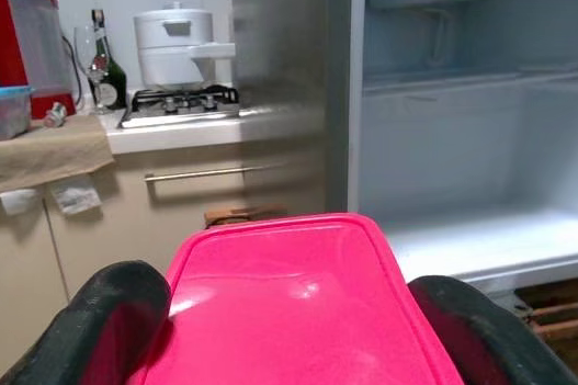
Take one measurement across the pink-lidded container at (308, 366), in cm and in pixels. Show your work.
Actual size ≈ 5.5 cm
Opposite edges: (142, 366), (452, 366)
Size in pixels = 452 - 142 = 310 px
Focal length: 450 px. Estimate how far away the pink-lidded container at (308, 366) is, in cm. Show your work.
Depth = focal length · actual size / size in pixels = 450 · 5.5 / 310 = 8.0 cm
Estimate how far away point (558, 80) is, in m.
0.560
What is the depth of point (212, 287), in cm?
11.1
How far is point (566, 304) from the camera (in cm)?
50.5
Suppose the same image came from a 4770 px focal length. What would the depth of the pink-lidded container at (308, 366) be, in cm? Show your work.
Depth = focal length · actual size / size in pixels = 4770 · 5.5 / 310 = 84.6 cm
